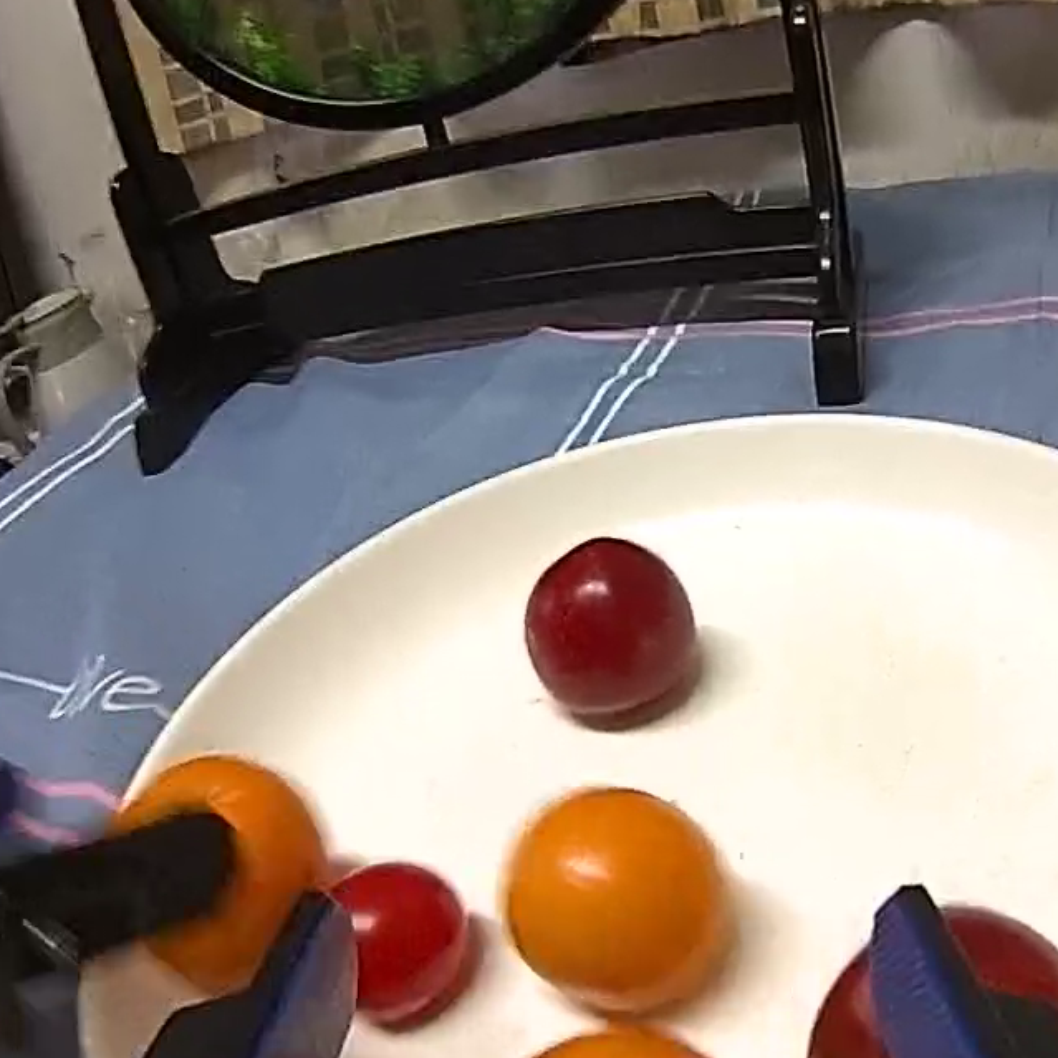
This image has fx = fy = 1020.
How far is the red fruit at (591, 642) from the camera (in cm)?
22.8
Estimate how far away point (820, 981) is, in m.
0.172
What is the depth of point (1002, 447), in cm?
24.3
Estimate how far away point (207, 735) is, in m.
0.228
